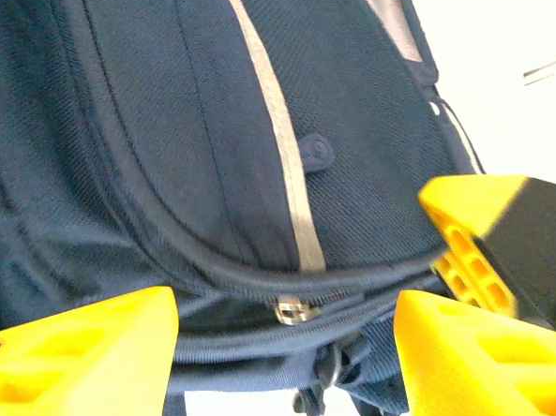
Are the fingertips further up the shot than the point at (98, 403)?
yes
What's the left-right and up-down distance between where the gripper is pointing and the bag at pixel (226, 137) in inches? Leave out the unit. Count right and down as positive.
-0.8, -1.1
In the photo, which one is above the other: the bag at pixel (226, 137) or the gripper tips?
the bag at pixel (226, 137)
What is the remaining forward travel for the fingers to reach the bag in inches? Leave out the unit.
2.1
